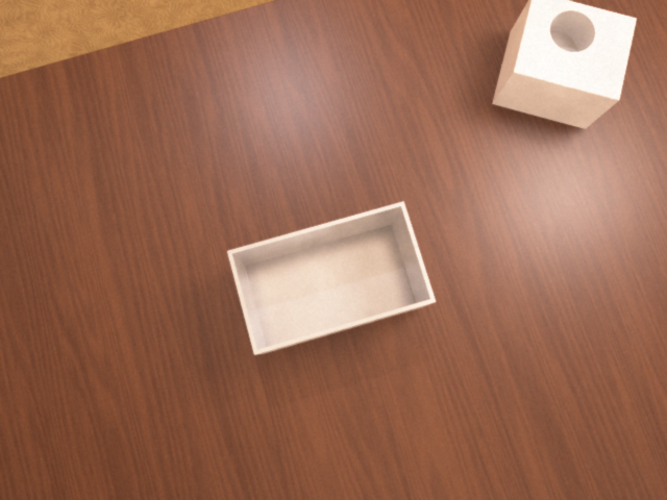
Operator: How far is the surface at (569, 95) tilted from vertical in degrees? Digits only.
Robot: 0
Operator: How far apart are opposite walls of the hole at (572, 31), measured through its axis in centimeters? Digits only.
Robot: 3.8
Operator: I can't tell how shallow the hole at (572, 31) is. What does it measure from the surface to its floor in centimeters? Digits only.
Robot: 3.3
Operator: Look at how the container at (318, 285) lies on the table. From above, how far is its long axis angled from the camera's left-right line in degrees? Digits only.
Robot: 16
